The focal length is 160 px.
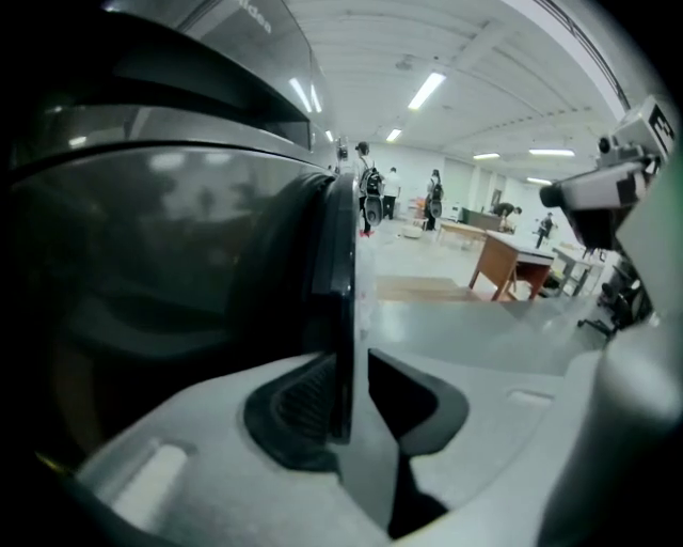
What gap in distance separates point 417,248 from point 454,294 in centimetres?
141.3

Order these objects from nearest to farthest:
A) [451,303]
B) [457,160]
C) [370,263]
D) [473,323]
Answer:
[370,263] → [473,323] → [451,303] → [457,160]

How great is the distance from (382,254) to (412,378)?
224.1 cm

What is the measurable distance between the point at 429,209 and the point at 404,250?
1.95 meters

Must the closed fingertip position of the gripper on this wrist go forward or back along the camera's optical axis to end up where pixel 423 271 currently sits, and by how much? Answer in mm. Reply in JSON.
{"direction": "forward", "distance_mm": 1728}

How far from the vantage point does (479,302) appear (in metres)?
1.01

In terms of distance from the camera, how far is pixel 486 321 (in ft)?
2.76

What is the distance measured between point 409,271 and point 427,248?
1.12m

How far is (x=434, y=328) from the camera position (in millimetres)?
823

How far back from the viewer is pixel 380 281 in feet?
4.89

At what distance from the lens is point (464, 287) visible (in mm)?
1401

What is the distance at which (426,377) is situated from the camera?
0.209 ft

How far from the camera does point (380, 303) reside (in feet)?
3.37

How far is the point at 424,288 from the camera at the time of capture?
1398 millimetres

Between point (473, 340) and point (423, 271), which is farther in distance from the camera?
point (423, 271)

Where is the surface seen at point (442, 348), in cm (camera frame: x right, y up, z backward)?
(48.6, -39.3, -69.6)

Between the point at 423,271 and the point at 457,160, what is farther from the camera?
the point at 457,160

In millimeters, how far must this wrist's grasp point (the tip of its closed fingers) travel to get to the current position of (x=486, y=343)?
1034

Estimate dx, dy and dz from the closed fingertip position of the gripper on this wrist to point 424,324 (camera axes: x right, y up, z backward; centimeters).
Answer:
(44.6, -25.5, -74.7)

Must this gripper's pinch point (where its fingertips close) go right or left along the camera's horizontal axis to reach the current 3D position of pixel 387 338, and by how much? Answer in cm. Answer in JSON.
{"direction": "right", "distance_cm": 20.5}

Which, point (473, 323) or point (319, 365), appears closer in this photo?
point (319, 365)

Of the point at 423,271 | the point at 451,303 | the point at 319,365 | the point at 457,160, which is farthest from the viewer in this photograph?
the point at 457,160

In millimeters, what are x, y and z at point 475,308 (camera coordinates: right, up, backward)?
(935, -267, -964)

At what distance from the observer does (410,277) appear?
162.6 cm

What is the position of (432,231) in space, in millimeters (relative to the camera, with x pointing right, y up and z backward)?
(2189, 1018, -3718)

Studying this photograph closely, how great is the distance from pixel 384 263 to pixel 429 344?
1.37 m

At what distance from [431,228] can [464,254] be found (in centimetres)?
143.9
